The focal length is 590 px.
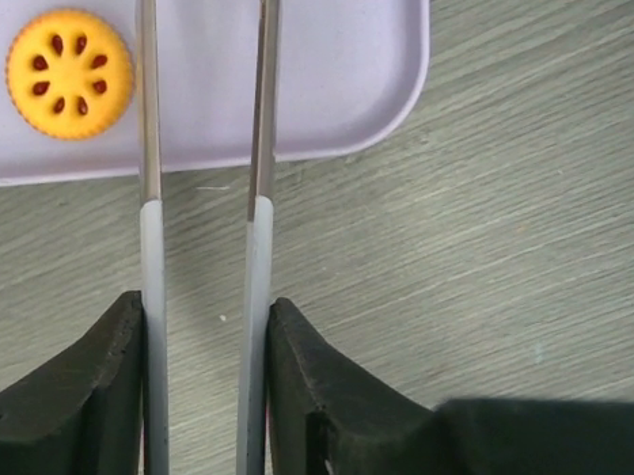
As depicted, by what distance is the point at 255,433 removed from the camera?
13.1cm

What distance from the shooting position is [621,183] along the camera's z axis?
0.817 ft

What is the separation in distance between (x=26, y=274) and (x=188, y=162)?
8.1 cm

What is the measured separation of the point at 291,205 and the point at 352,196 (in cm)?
2.4

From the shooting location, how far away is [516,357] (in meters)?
0.260

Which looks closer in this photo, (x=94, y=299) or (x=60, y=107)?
(x=60, y=107)

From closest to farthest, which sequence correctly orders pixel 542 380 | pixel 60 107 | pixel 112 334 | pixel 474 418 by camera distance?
pixel 474 418 < pixel 112 334 < pixel 60 107 < pixel 542 380

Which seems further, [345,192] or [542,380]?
[542,380]

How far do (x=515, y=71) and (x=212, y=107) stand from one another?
114 millimetres

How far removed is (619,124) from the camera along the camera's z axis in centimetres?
24.4

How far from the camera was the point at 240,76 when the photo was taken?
8.48 inches

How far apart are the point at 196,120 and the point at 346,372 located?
0.479 feet

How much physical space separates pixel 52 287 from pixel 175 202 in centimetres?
6.2

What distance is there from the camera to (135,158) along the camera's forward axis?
0.703 ft

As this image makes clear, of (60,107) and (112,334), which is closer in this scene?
(112,334)

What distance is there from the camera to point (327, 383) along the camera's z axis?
0.089 meters

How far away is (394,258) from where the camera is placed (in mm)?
243

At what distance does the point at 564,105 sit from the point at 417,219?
0.068 m

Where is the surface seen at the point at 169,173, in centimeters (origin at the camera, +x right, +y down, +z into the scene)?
(-5.8, -2.5, 22.2)

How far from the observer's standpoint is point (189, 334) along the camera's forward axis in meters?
0.238

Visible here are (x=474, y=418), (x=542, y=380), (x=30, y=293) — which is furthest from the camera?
(x=542, y=380)

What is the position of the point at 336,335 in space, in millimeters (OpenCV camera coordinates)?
(7, 41, 247)

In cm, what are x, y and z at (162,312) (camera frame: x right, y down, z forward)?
(-3.6, 1.7, 13.1)
